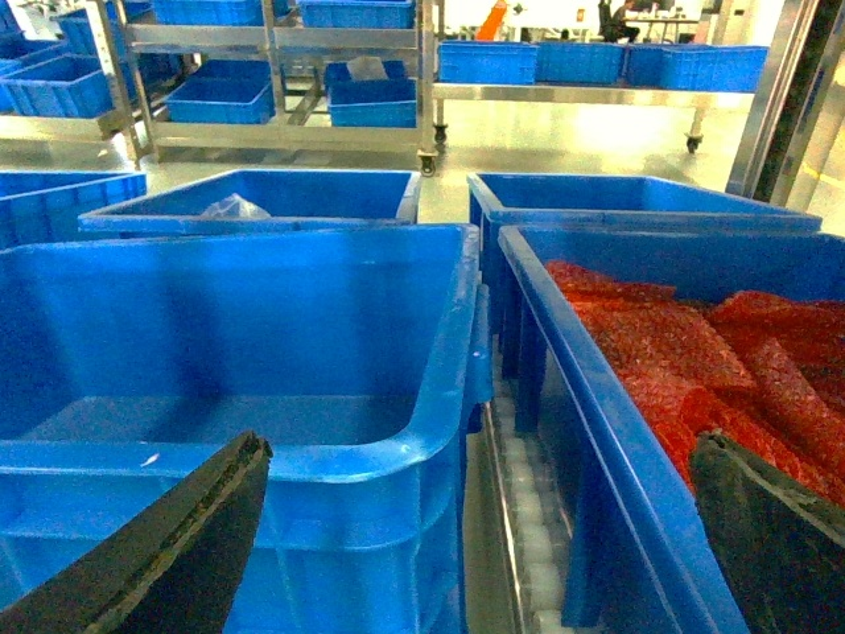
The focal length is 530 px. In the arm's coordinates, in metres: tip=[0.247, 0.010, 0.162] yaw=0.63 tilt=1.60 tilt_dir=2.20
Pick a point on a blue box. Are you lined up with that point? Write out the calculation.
Blue box: at (330, 342)
Going straight down, the gripper lands: below the picture
Error right in the picture ≈ -0.103 m
Error up in the picture ≈ 0.340 m
Picture right, in the arm's axes = (cos(yaw), sin(yaw)) = (cos(0.63), sin(0.63)) = (0.808, 0.589)
Picture up, in the arm's axes = (-sin(yaw), cos(yaw)) = (-0.589, 0.808)
Move = error right * picture right + error up * picture up = -0.103 * (0.808, 0.589) + 0.340 * (-0.589, 0.808) = (-0.283, 0.214) m
Goal = tip + move = (0.247, 0.010) + (-0.283, 0.214) = (-0.036, 0.224) m
Length of the move = sqrt((-0.283)^2 + 0.214^2) = 0.355 m
Lined up (within 0.02 m)? 0.355 >= 0.02, so no
